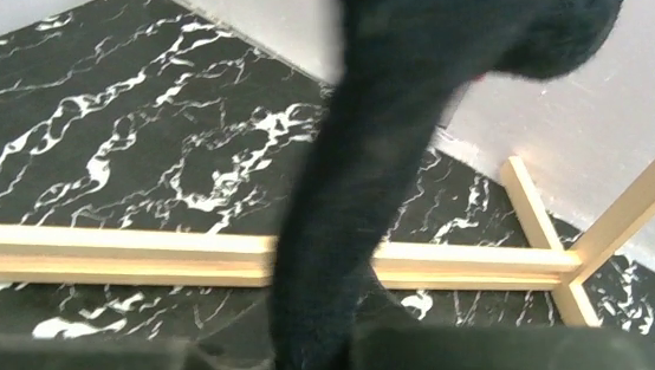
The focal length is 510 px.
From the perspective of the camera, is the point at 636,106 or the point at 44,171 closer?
the point at 44,171

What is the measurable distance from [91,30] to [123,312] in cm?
31.4

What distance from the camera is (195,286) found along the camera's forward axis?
351mm

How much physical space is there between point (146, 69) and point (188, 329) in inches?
10.68

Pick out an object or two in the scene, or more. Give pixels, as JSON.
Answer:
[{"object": "black sock", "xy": [378, 108]}]

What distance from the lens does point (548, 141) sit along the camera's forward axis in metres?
0.48

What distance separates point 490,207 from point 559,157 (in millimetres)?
85

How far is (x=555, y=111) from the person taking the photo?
0.46m

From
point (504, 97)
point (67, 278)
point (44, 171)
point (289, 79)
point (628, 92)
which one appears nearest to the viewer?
point (67, 278)

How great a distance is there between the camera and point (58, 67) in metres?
0.47

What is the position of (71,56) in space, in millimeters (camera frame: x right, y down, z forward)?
(-232, -117, 481)

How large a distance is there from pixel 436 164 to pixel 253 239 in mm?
233

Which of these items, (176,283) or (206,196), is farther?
(206,196)

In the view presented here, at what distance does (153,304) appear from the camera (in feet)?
1.10

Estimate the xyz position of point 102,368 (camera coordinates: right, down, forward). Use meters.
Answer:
(-0.014, 0.011, 0.032)

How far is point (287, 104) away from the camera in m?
0.51

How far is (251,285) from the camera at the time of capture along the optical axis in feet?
1.17

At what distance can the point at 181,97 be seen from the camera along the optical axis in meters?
0.48
